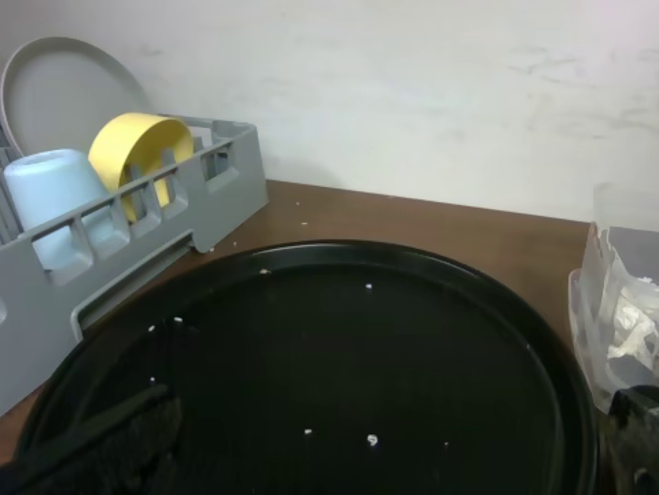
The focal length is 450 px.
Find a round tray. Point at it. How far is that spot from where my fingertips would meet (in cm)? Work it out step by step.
Where the fingertips would meet: at (390, 409), depth ≈ 9.5 cm
Round tray: at (372, 377), depth ≈ 32.9 cm
Forward = object depth - fingertip depth = 32.9 - 9.5 = 23.4 cm
Right of the fingertips ≈ -1.4 cm
Down from the fingertips ≈ 6.2 cm
Straight-line distance = √(forward² + right² + down²) = √(23.4² + (-1.4)² + 6.2²) = 24.2 cm
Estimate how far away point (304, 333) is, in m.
0.371
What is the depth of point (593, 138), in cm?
54.0
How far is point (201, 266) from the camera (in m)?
0.420
